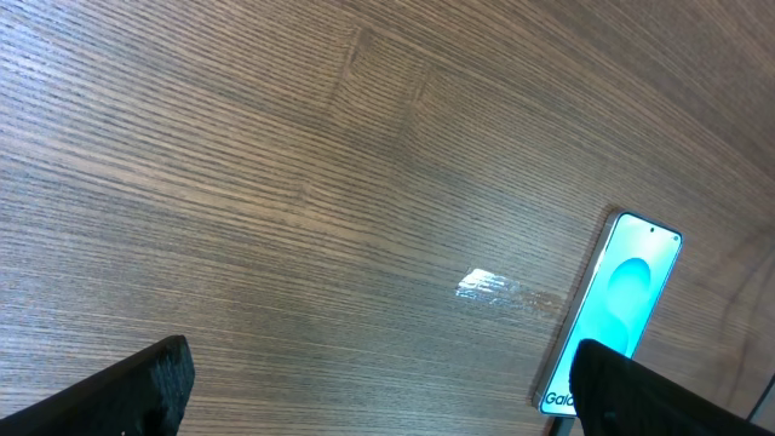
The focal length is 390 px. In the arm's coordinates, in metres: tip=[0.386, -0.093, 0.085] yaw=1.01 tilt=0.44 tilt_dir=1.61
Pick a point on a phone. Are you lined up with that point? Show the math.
Phone: at (638, 244)
Spot straight below the gripper: (311, 247)
Offset right in the image ≈ 0.213 m
Offset up in the image ≈ -0.015 m
Image right, in the arm's axes = (cos(yaw), sin(yaw)) = (cos(1.01), sin(1.01)) = (0.532, 0.847)
Image up, in the arm's axes = (-sin(yaw), cos(yaw)) = (-0.847, 0.532)
Move = offset right * image right + offset up * image up = 0.213 * (0.532, 0.847) + (-0.015) * (-0.847, 0.532) = (0.126, 0.172) m
New position = tip + move = (0.386, -0.093) + (0.126, 0.172) = (0.512, 0.079) m
Distance to move = sqrt(0.126^2 + 0.172^2) = 0.213 m
Lined up (within 0.02 m)? 0.213 >= 0.02, so no
